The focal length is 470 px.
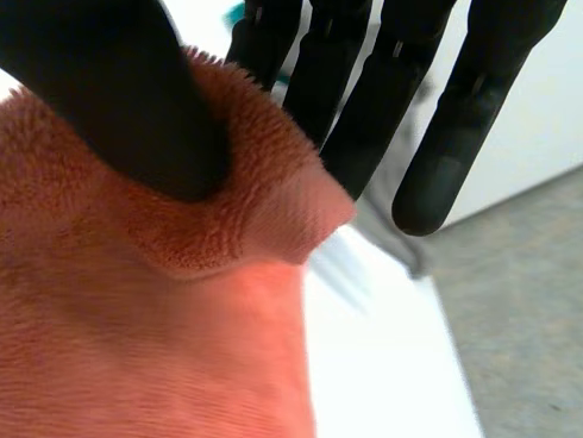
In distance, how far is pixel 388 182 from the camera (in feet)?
2.202

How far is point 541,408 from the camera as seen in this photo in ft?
2.069

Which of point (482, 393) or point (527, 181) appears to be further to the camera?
point (527, 181)

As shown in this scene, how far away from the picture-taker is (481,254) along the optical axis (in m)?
0.826

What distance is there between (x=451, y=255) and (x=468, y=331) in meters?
0.155

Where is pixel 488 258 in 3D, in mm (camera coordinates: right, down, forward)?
(338, 69, 814)

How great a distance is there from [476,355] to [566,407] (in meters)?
0.138

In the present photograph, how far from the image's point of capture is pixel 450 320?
2.577ft

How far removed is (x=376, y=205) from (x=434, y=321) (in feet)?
0.697

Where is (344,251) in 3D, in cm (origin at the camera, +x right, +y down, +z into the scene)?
(5.3, 3.3, 47.2)

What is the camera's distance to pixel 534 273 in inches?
29.52

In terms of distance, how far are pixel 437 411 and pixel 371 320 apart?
0.145 meters

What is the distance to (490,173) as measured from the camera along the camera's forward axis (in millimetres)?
812

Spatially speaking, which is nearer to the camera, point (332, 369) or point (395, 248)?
point (332, 369)

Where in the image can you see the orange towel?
(80, 373)

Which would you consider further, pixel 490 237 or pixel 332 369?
pixel 490 237

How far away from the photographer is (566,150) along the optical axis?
2.606ft

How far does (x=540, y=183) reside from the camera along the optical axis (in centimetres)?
83.1
